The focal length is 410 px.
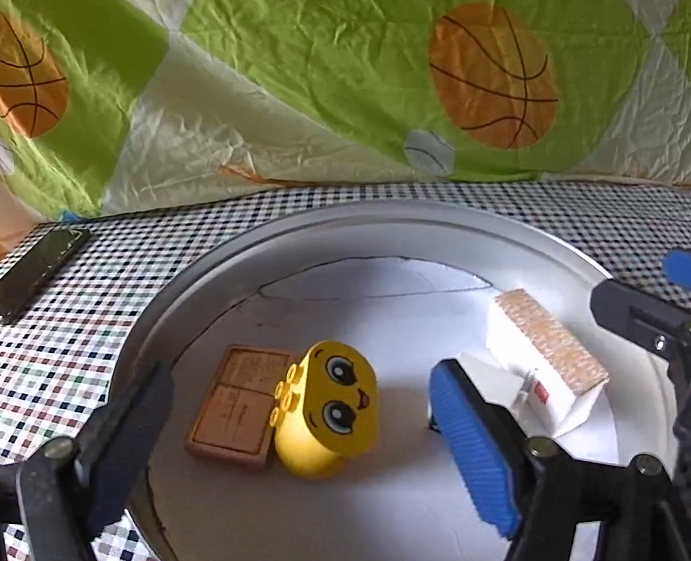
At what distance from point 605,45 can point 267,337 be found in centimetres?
46.6

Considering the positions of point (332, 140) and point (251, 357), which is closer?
point (251, 357)

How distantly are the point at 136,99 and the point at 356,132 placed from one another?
0.777ft

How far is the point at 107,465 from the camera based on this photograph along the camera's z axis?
0.07 m

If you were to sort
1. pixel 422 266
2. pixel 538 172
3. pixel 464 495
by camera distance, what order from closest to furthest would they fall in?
pixel 464 495, pixel 422 266, pixel 538 172

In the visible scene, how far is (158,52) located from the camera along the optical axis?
329 millimetres

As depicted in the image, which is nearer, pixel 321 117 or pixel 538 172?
pixel 321 117

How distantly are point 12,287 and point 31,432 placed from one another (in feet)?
0.66

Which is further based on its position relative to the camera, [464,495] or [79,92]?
[79,92]

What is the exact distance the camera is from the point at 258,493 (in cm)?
17.4

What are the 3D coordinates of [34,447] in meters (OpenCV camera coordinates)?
(-0.191, 0.110, 0.184)

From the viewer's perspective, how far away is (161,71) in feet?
1.12

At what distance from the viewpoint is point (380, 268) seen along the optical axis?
302 mm

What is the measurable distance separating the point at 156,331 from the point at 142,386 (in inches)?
4.98

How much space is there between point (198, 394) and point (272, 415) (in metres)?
0.05

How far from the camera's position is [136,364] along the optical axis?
18.2 cm

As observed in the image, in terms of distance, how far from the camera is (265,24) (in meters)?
0.32

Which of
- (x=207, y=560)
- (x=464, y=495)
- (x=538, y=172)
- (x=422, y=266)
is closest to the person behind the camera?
(x=207, y=560)

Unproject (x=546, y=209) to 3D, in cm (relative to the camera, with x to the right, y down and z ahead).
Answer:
(22.5, -7.5, 40.6)

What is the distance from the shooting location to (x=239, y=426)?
187 millimetres

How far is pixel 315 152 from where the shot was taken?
1.392ft

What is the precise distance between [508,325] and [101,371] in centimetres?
26.3

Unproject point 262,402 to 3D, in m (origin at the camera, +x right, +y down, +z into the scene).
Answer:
(-0.042, 0.063, 0.200)
